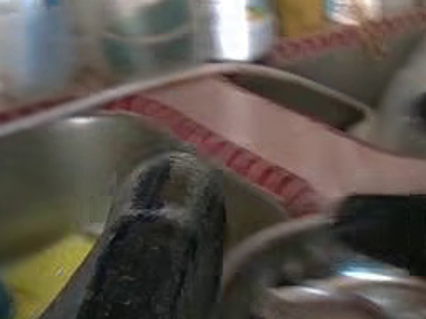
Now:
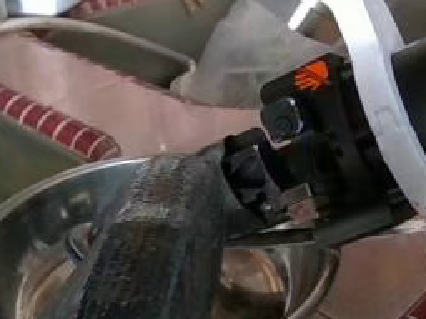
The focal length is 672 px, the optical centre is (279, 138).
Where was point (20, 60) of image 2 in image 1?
[215, 102]
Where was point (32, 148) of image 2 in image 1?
[226, 187]
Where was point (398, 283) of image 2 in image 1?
out of view
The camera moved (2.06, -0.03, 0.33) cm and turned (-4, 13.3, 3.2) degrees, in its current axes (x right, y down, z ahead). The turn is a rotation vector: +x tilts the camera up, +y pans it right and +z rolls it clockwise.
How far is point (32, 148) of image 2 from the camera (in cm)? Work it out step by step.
Match in image 1: (226, 187)
Lens distortion: small
Without the rotation = (226, 187) rotated by (4, -13.3, -3.2) degrees = (65, 149)
Parallax in x = 65 - 32 = 33 px
Pixels from centre = 65 - 279 = -214 px
Depth = (focal length * move right - pixels from centre * move ahead) / parallax = (672 * 2.06 - (-214) * 0.33) / 33 = (1384.32 - (-70.62)) / 33 = 1454.94 / 33 = 44.1 cm
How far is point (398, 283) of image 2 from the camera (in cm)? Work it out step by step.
Match in image 1: out of view, so can't triangulate
Depth ~ 27.2 cm
